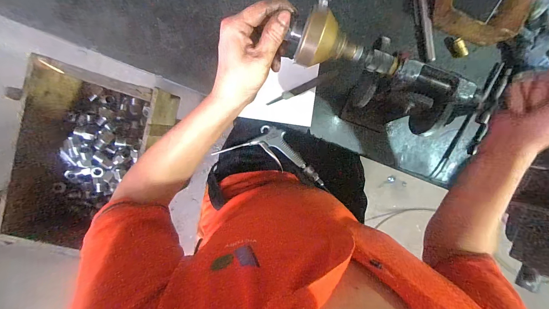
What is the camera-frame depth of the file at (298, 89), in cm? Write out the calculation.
Opposite edges: (266, 105), (337, 71)
Real size parallel to the image plane ≈ 13.4 cm
Size in the image = √((337 - 266)² + (105 - 71)²) = 79 px
Focal length ≈ 250 px
Distance = focal length · real size / size in the image = 250 · 13.4 / 79 = 42.4 cm
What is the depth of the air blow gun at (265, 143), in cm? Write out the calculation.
Opposite edges: (211, 153), (324, 185)
Real size parallel to the image plane ≈ 25.8 cm
Size in the image = √((324 - 211)² + (185 - 153)²) = 117 px
Distance = focal length · real size / size in the image = 250 · 25.8 / 117 = 55.1 cm
